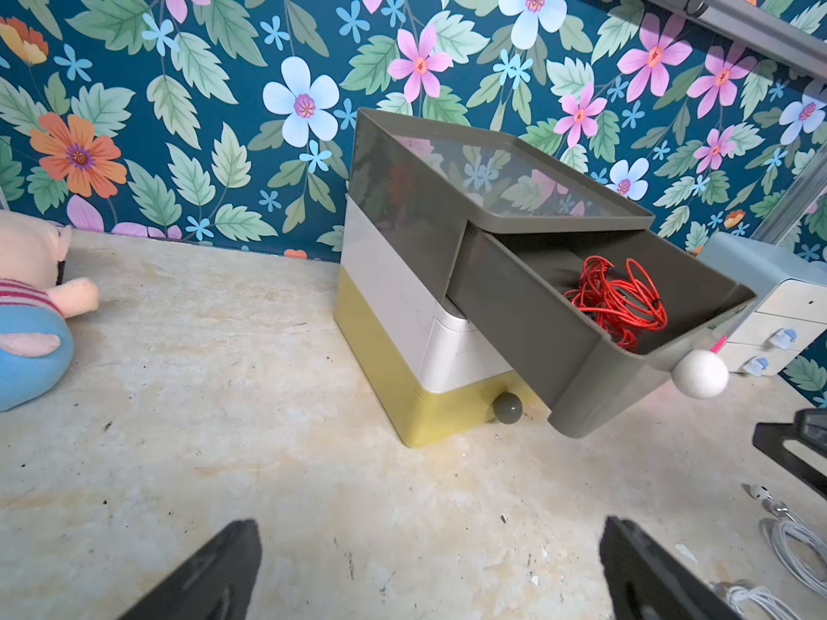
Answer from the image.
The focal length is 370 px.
the pig plush side-to-side offset from the fingertips: Left 29 cm.
the pig plush forward distance from tips along the gripper's axis: 17 cm.
